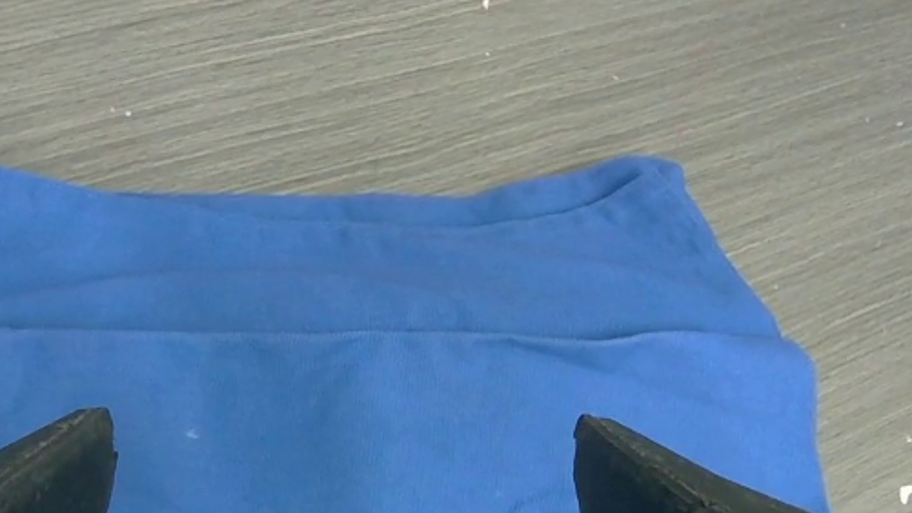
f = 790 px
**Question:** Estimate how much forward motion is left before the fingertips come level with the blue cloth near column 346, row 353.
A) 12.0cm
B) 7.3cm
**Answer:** B)

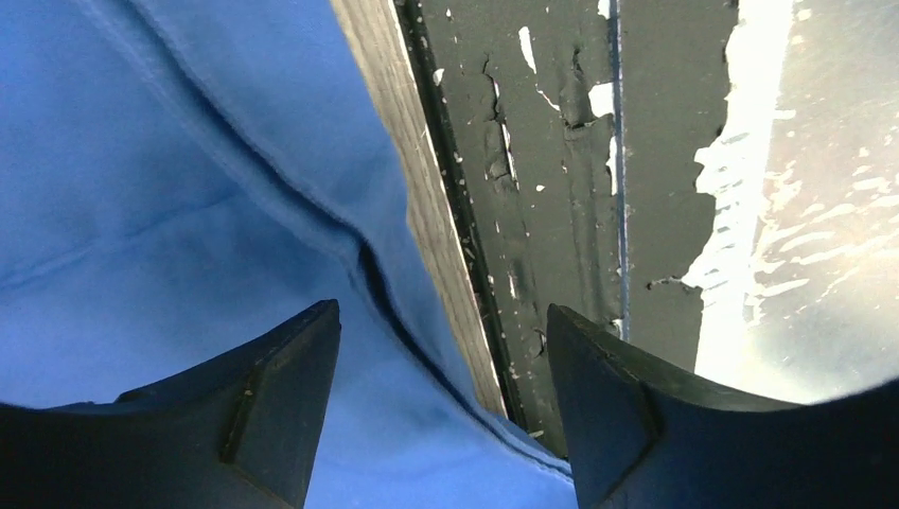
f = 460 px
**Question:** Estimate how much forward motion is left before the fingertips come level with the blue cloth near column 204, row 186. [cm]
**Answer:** 2.1cm

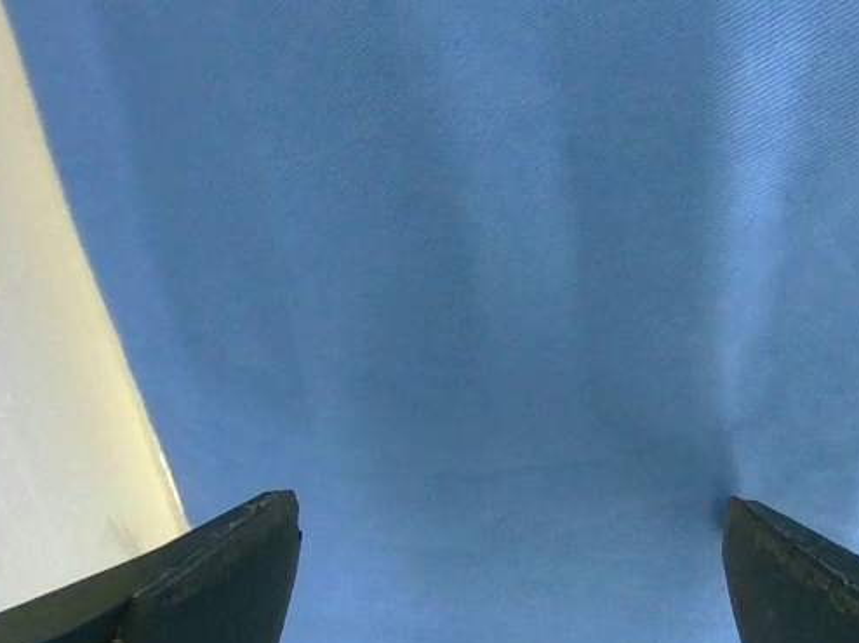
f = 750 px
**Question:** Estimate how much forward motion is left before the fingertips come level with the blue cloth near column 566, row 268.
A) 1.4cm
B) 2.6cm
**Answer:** B)

